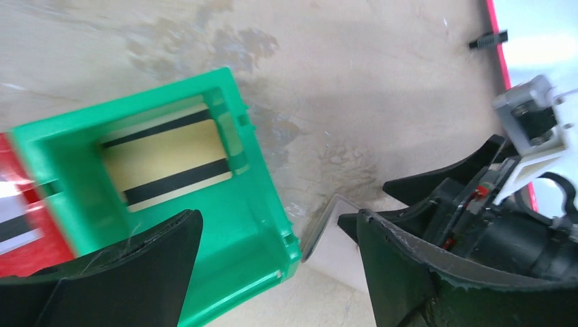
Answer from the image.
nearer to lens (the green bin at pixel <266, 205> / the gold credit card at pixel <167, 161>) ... The green bin.
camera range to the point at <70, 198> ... 16.0 centimeters.
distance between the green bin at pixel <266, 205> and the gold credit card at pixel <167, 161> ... 10.4 centimeters.
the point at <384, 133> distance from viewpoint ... 32.5 centimeters.
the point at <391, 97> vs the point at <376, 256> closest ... The point at <376, 256>.
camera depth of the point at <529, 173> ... 17.4 centimeters.
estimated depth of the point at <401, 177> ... 33.8 centimeters.
